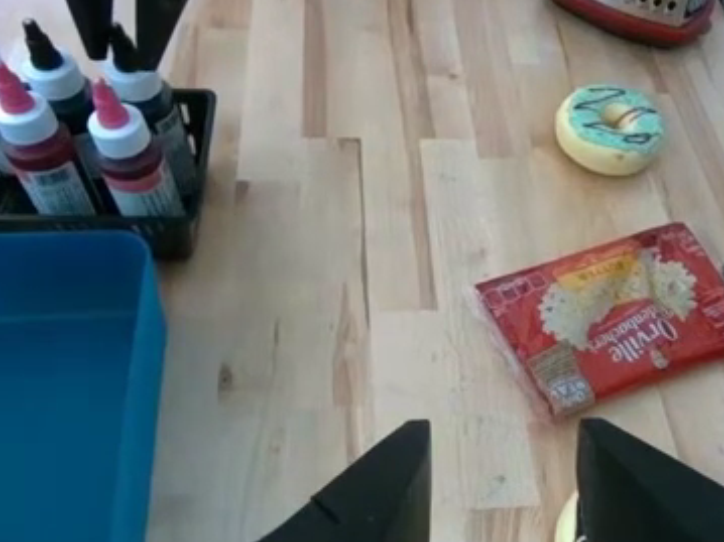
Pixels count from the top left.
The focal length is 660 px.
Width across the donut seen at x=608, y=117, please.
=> ~7.8 centimeters
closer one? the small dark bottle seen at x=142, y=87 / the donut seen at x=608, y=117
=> The small dark bottle
